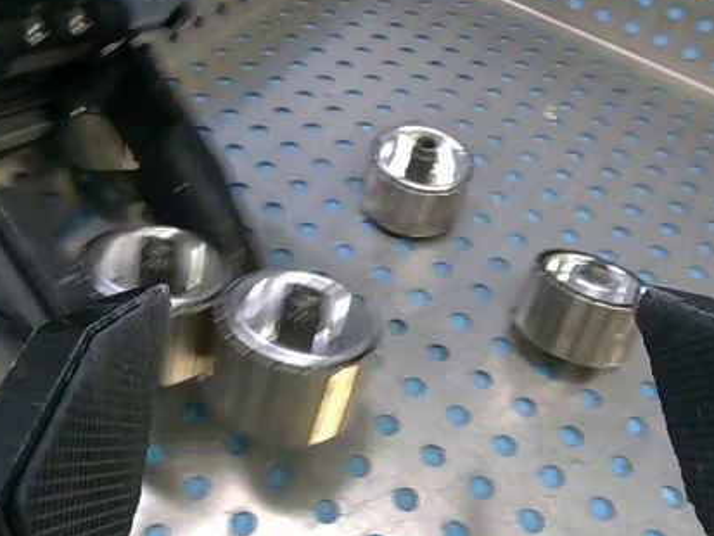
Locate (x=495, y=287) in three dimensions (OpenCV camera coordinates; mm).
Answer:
(46, 7, 232)

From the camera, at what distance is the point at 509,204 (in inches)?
10.22

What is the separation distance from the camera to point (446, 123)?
285 millimetres

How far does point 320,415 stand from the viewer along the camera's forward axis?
16.4 cm

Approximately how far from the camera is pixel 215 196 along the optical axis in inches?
6.94

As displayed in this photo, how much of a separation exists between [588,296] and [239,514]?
11.2 cm

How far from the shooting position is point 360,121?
10.86 inches

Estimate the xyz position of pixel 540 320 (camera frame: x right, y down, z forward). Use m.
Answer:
(0.054, 0.016, 0.205)

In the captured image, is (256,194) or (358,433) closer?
(358,433)

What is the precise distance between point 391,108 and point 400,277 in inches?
3.55

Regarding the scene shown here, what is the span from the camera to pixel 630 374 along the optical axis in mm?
218

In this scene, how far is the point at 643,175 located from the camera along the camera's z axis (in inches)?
11.15

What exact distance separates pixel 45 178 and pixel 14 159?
0.48 inches

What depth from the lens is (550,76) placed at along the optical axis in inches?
12.60

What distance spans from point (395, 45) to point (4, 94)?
204mm

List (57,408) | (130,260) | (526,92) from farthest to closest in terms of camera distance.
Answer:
(526,92), (130,260), (57,408)

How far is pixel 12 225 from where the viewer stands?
5.25 inches

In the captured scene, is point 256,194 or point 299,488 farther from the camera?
point 256,194

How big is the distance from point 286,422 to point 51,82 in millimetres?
98

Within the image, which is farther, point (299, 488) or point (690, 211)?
point (690, 211)

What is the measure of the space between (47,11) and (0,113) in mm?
28

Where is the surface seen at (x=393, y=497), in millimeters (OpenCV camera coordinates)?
(9, 60, 179)

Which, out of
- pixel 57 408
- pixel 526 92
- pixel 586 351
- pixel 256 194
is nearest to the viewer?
pixel 57 408
